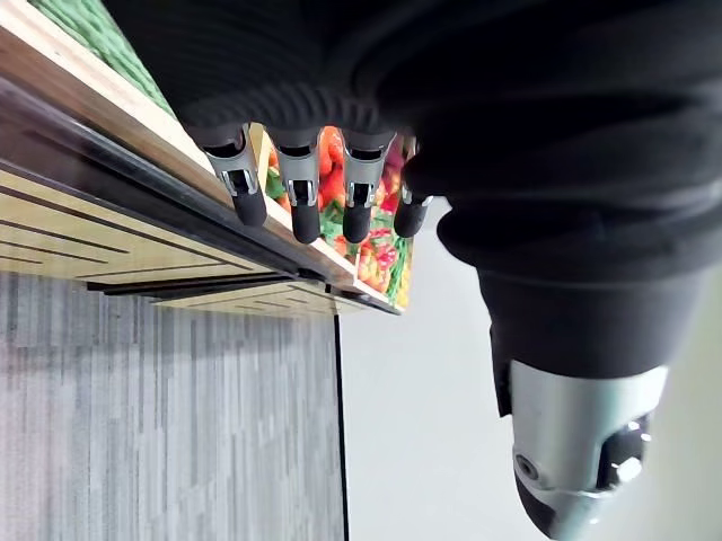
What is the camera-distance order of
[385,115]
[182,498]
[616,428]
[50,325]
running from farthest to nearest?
1. [182,498]
2. [50,325]
3. [616,428]
4. [385,115]

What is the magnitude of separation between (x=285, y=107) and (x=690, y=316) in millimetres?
104

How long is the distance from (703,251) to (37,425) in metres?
1.03

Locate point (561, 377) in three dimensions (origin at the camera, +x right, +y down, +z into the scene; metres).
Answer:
(0.051, 0.025, 0.092)

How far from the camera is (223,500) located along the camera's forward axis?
3.975 feet

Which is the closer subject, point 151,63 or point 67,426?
point 151,63

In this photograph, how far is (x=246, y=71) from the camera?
0.07m

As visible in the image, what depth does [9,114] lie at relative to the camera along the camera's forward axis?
159mm

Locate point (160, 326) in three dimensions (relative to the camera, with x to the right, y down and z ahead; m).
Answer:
(-0.609, 0.128, 0.997)

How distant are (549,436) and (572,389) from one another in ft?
0.07

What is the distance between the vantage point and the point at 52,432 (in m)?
0.73

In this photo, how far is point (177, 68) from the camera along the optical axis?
0.07 m

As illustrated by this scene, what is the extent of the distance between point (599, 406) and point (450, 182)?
77 millimetres

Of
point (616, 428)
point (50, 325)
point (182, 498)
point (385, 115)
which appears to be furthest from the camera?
point (182, 498)

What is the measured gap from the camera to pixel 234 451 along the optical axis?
1.28 meters

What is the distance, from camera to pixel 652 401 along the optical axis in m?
0.09

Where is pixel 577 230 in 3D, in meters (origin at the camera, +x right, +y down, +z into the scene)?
(0.036, -0.009, 0.060)

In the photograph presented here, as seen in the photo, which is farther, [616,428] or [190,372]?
[190,372]

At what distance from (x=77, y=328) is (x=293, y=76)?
0.99 metres

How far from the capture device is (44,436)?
715mm

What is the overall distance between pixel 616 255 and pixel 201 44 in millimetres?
84

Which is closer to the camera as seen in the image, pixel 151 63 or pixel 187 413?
pixel 151 63

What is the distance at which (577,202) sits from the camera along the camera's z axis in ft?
0.19
